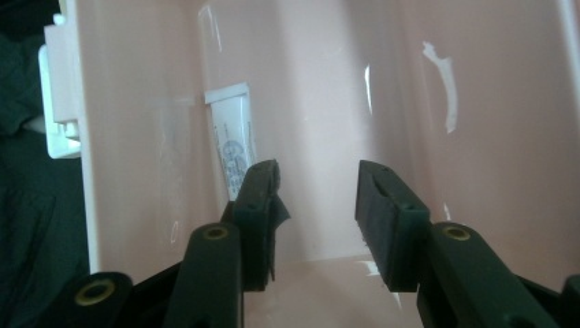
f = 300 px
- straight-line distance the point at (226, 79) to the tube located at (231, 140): 47 mm
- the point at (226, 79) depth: 208 mm
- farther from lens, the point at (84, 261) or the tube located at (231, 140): The point at (84, 261)
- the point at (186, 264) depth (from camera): 62 mm
